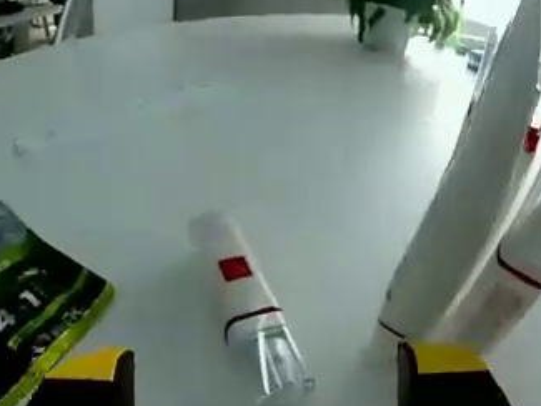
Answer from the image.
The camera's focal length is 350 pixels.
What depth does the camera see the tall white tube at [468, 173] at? 3.8 in
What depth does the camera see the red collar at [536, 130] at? 4.9 in
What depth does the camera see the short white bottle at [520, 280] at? 4.6 in
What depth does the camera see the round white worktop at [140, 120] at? 14.9 in
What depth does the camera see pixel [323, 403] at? 5.9 in
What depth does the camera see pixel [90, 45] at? 27.9 in
